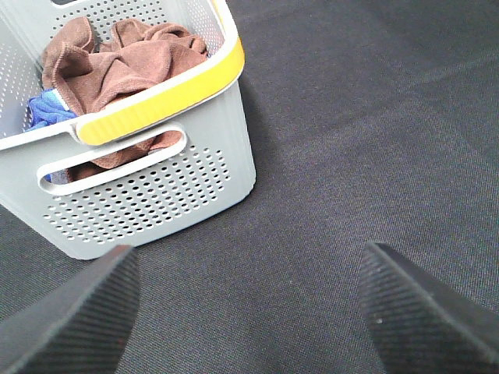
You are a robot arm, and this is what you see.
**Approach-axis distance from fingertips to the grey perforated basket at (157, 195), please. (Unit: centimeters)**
23.5

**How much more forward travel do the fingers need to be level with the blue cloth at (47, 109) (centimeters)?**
37.0

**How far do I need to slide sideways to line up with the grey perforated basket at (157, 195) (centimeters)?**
left by 8.3

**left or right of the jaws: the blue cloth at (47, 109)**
left

